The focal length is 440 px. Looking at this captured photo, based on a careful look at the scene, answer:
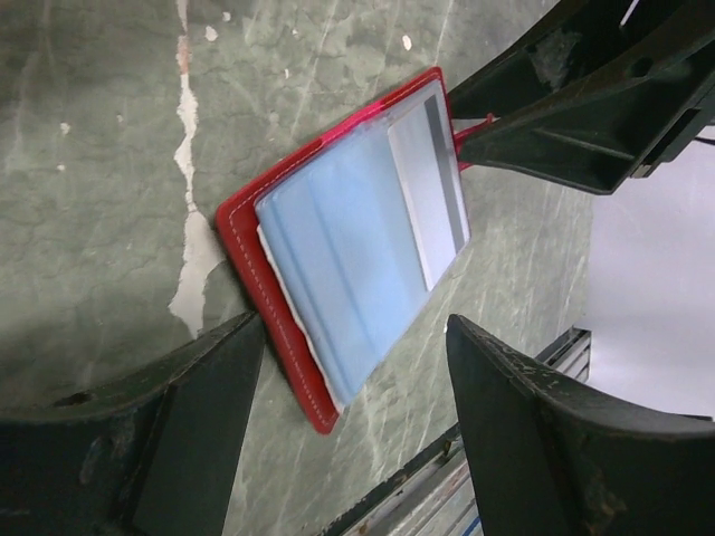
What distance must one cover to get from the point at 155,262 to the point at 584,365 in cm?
66.6

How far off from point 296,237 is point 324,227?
0.57 inches

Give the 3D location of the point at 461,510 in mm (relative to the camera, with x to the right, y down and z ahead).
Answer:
(78, 178, 322)

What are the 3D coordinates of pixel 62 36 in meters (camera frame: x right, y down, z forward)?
(-0.068, -0.054, 0.100)

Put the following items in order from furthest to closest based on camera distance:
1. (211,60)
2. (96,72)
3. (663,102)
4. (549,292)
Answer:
(549,292), (663,102), (211,60), (96,72)

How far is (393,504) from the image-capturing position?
26.9 cm

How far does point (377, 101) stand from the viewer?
19.5 centimetres

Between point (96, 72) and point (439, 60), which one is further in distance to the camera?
point (439, 60)

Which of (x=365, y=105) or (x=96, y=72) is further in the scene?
(x=365, y=105)

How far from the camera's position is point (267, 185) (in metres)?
0.14

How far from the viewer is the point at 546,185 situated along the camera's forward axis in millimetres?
410

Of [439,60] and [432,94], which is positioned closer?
[432,94]

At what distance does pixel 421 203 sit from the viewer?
20.9cm

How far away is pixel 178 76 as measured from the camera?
0.12 m

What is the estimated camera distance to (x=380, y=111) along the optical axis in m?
0.19

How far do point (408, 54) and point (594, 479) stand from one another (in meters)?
0.20

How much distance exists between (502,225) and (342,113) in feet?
0.63

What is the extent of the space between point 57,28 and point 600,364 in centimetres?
73.6

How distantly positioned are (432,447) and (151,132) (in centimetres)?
27.3

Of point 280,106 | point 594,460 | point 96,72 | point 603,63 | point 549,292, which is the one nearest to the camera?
point 594,460

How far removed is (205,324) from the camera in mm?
137

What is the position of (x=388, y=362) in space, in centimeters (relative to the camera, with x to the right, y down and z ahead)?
(1.6, 4.7, 22.3)

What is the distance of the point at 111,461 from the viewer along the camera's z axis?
2.37 inches
